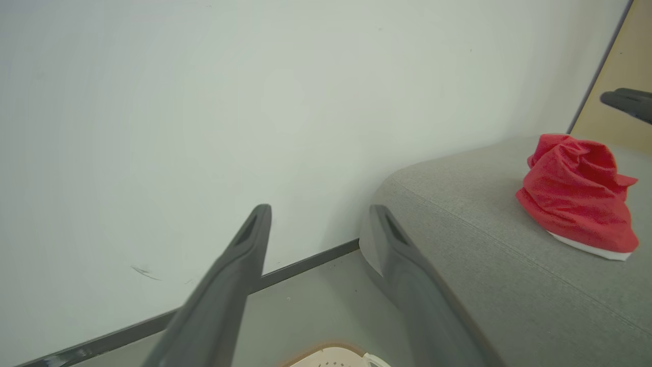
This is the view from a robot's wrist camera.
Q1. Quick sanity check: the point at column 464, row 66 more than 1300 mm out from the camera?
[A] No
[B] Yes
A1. [A] No

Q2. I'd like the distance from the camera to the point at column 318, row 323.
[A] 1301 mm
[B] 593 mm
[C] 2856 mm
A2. [B] 593 mm

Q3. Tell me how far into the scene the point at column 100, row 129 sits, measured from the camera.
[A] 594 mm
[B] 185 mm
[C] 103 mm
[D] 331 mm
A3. [D] 331 mm

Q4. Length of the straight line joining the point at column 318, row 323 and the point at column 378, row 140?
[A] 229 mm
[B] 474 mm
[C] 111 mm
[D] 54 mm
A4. [B] 474 mm

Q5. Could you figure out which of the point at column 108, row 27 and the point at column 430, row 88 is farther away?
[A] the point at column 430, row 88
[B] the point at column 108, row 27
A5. [A] the point at column 430, row 88

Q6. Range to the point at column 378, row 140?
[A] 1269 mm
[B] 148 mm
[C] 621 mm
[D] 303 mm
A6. [C] 621 mm

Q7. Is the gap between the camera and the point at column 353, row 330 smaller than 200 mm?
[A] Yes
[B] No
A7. [B] No

